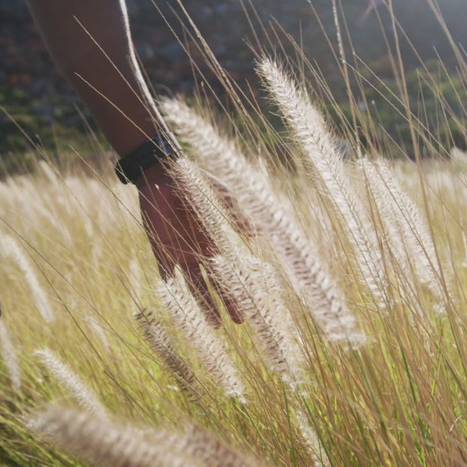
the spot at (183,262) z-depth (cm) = 119
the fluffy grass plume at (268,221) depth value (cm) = 87
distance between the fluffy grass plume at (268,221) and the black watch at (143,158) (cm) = 35
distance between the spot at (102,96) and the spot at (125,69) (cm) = 4
